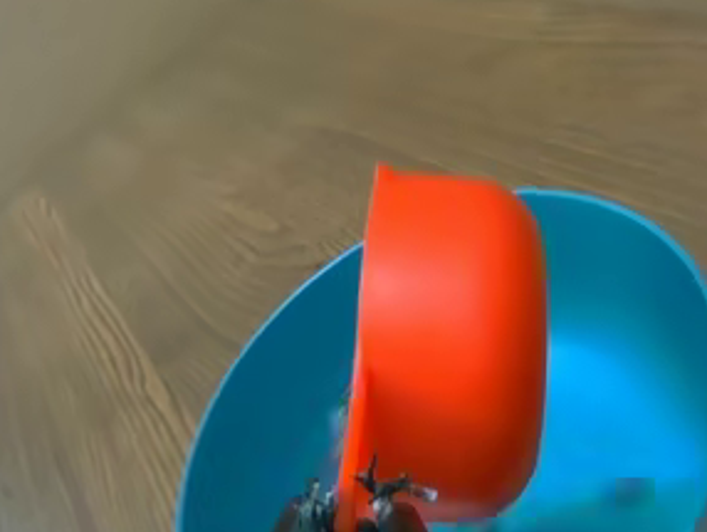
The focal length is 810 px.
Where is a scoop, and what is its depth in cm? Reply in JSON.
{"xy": [451, 340], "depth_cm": 12.0}
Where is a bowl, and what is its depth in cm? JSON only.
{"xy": [651, 374], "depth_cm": 25.7}
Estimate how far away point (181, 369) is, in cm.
48.2
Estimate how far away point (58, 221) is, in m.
0.76
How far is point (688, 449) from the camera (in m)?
0.24
